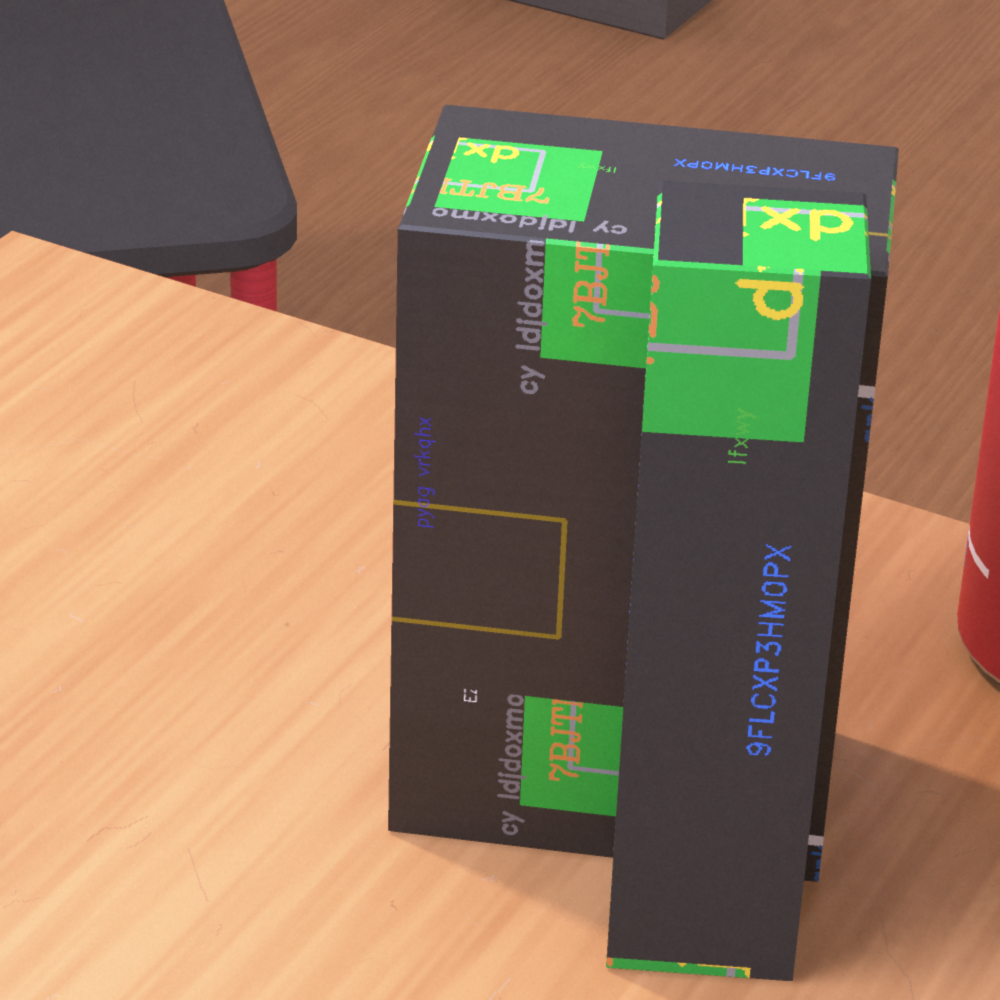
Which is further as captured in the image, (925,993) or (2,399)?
(2,399)

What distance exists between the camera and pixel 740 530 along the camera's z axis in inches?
25.25

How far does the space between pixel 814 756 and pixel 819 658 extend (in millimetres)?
26

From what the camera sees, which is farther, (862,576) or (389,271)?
(389,271)

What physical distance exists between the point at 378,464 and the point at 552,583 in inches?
7.60

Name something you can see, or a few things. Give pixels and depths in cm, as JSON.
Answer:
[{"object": "box", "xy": [734, 571], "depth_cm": 64.7}]

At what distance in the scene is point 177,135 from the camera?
1915mm

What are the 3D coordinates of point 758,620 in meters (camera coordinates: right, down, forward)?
(0.054, 0.025, 0.653)

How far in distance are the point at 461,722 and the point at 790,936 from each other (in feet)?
0.301

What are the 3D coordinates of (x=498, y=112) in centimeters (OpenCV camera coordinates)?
(0.0, -8.8, 70.5)

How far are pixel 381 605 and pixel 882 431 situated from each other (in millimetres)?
1737

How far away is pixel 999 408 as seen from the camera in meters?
0.772

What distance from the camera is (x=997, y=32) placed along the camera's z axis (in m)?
3.194

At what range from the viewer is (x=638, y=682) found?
0.664 meters

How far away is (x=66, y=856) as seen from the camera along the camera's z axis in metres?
0.737

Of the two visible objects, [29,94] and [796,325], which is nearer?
[796,325]

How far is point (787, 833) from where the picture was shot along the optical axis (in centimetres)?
68.4

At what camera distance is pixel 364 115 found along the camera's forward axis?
2985 millimetres
